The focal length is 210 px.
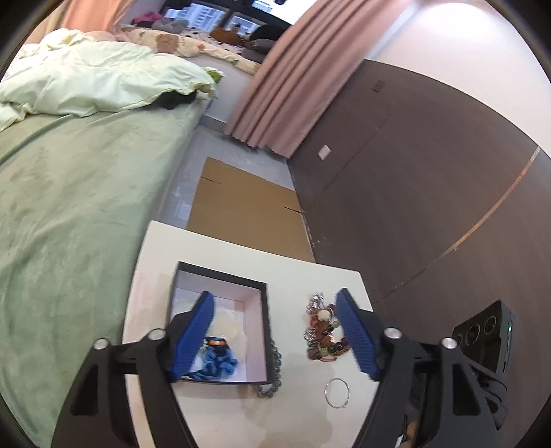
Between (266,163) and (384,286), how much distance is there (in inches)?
50.67

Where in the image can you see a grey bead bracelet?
(274, 372)

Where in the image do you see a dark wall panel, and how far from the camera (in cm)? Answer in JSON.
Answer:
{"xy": [413, 172], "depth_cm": 74.2}

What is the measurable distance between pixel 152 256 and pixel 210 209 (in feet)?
2.60

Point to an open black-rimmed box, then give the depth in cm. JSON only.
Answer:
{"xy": [262, 327], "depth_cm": 21.7}

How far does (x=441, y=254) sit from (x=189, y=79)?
1.04 meters

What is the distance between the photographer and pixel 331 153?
4.222 feet

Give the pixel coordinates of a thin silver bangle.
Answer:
[336,393]

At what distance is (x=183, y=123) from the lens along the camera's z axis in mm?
520

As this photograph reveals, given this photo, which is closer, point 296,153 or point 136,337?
point 136,337

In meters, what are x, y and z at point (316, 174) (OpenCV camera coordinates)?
(0.280, -0.419, 1.384)

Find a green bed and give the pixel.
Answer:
[79,193]

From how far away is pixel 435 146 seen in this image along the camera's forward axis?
65.2 cm

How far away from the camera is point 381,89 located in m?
0.97

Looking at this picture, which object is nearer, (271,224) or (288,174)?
(271,224)

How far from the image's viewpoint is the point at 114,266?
20.7 cm

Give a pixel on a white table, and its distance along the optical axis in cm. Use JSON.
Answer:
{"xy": [214, 252], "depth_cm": 30.5}

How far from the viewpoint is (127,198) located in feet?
0.89

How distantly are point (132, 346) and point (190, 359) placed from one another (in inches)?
1.04

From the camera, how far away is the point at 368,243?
0.89 meters

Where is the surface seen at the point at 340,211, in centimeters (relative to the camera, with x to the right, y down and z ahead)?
(35.0, -13.3, 110.3)

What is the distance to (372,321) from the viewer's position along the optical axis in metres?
0.08
